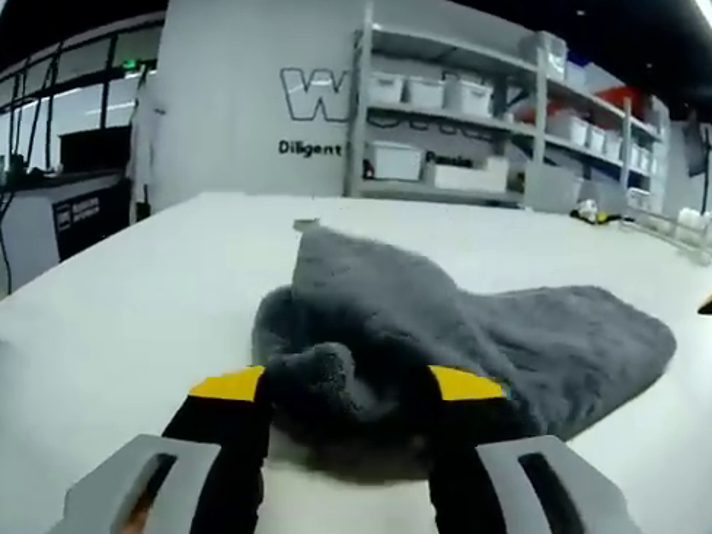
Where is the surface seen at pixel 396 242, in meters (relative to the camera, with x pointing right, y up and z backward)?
(0.067, 0.040, -0.504)

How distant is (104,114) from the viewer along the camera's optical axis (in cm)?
220.3

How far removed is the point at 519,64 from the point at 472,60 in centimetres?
41.9

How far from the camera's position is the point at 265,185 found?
2453 mm

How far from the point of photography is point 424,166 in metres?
2.544

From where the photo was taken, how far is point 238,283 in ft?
1.041

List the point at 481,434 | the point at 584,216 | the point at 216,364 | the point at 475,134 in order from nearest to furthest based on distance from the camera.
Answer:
the point at 481,434
the point at 216,364
the point at 584,216
the point at 475,134

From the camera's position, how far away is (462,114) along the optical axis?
77.18 inches

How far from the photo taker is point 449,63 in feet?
7.448

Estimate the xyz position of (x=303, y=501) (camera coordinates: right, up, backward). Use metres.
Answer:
(-0.022, -0.106, -0.108)

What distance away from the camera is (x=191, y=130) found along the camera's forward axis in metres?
2.065

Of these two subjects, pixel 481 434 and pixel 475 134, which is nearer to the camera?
pixel 481 434

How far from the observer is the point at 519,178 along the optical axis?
2576 mm

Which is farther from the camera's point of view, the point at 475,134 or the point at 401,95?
the point at 475,134

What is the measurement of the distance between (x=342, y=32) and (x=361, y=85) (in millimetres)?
974

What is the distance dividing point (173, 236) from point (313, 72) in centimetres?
237.8

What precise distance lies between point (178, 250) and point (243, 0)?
108.14 inches

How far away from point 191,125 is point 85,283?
7.763ft

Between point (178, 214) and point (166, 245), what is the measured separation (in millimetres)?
234

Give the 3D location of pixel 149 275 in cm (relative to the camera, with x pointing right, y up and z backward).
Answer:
(-24.0, -1.6, -30.3)

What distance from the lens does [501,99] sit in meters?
2.572

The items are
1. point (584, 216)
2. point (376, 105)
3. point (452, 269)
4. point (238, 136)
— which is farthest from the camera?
point (238, 136)

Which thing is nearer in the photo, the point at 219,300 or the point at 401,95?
the point at 219,300
